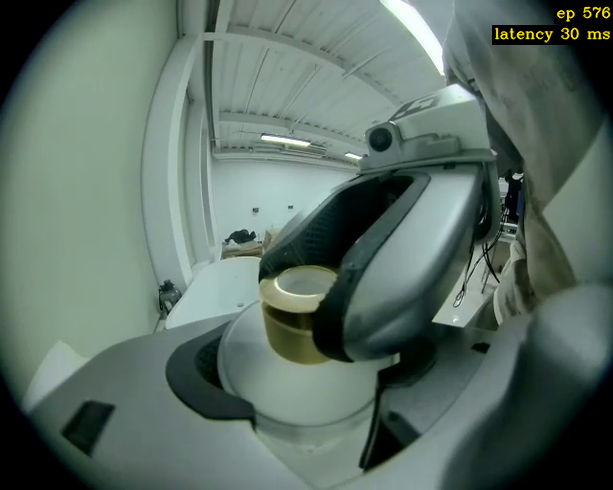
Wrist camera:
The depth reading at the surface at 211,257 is 1.76m.
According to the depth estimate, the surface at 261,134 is 2.55m from the camera.
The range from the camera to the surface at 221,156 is 3.03m.
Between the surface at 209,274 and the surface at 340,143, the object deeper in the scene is the surface at 340,143.
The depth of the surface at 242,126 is 2.44m.
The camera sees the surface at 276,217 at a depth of 4.52m.
